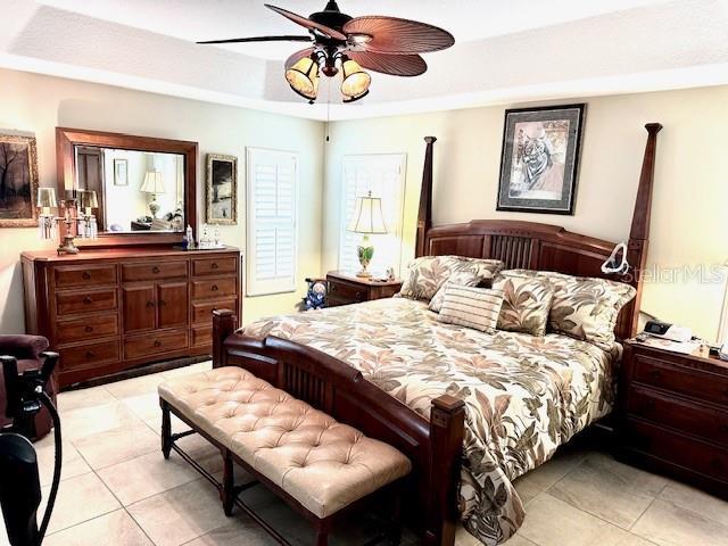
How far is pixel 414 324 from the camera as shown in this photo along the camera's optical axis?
346cm

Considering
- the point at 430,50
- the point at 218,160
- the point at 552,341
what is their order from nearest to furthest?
the point at 430,50 < the point at 552,341 < the point at 218,160

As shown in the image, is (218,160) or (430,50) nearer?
(430,50)

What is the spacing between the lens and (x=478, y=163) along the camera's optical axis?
440 centimetres

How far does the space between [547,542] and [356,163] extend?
4058 millimetres

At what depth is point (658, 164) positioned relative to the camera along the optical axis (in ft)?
11.2

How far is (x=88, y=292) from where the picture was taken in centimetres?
380

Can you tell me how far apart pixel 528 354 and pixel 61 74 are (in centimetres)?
392

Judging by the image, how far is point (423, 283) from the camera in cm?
418

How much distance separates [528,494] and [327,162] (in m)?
4.17

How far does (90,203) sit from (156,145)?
0.80 meters

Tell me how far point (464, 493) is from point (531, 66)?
9.41ft

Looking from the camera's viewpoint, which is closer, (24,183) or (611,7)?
(611,7)

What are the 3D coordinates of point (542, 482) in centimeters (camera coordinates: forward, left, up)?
(289, -103, -121)

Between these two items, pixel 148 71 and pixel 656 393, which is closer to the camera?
pixel 656 393

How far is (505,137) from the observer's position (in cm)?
417

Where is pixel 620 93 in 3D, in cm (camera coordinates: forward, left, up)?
(355, -182, 127)

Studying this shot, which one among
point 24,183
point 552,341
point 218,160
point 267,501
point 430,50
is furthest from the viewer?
point 218,160

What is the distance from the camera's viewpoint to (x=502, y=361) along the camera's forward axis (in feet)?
9.04

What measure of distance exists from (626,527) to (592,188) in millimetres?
2304

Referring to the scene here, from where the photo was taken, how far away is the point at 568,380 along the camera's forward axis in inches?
107

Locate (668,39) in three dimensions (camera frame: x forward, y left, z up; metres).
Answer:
(2.93, -1.78, 1.37)

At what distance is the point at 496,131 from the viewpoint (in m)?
4.26
